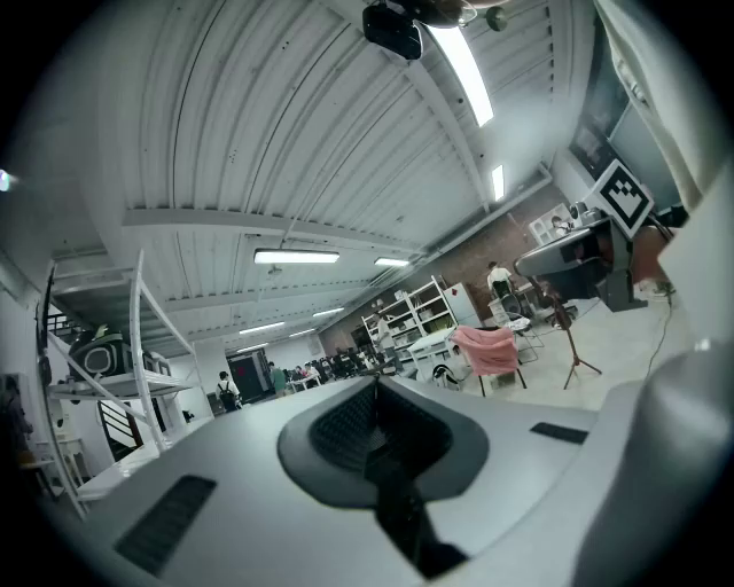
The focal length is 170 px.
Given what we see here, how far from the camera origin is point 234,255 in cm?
198.8

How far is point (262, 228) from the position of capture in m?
1.592

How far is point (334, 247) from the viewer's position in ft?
9.639

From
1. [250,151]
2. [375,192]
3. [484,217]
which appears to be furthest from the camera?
[484,217]

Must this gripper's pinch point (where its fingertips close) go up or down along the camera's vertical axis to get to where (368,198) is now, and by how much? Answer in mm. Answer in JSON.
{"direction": "up", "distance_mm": 1330}

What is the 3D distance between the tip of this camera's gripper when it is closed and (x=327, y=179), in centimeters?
204.4

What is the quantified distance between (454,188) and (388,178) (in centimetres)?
145.4

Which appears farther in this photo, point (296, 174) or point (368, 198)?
point (368, 198)

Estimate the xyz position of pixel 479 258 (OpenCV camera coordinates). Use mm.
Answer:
(2930, -919, 4123)

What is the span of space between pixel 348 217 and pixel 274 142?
4.657 feet

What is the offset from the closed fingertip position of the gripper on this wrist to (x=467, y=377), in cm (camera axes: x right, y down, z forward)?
(157.1, 133.3, 232.0)

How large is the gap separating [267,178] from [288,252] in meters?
0.874

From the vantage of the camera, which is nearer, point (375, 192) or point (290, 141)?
point (290, 141)

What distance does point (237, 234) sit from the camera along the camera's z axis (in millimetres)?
1723

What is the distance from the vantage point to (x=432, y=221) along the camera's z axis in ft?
11.367

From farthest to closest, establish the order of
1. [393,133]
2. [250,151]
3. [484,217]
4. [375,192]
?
1. [484,217]
2. [375,192]
3. [393,133]
4. [250,151]

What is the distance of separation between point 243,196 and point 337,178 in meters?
1.001

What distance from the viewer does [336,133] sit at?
119.0cm

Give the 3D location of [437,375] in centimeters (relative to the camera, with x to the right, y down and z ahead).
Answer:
(98.1, 121.0, 228.8)

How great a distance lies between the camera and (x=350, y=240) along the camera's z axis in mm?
2584

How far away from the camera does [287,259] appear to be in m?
2.046

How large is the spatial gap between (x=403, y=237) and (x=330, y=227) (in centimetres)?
187.3

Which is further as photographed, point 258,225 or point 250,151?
point 258,225

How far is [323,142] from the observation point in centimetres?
123.1

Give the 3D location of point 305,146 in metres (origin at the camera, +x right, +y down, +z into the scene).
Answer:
(-0.567, -1.292, 1.194)

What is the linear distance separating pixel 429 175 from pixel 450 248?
2.721m

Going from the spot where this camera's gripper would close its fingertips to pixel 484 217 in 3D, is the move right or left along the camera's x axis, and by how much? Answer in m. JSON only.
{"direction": "right", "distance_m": 2.813}
